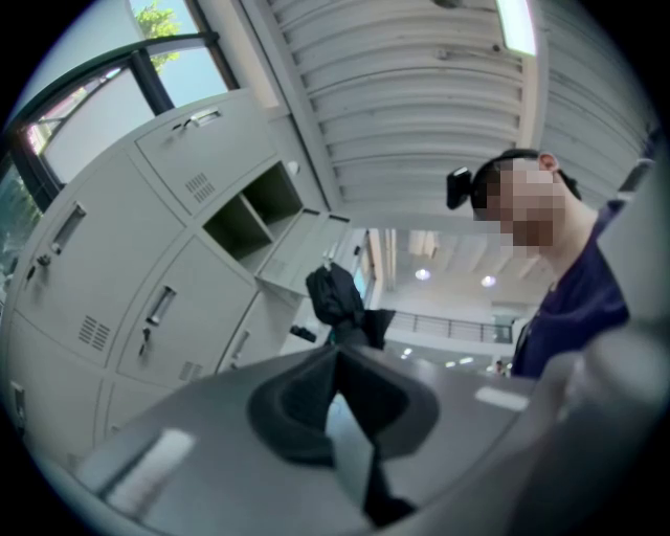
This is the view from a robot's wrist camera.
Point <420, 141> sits 1.082m from the camera.
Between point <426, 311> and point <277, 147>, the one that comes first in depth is point <277, 147>.
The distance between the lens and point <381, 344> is 0.180m.
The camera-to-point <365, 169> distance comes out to 1.506m.
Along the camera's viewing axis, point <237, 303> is 0.474m out.
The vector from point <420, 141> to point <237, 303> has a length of 1.746m.
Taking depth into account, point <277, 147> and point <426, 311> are 6.203m apart.
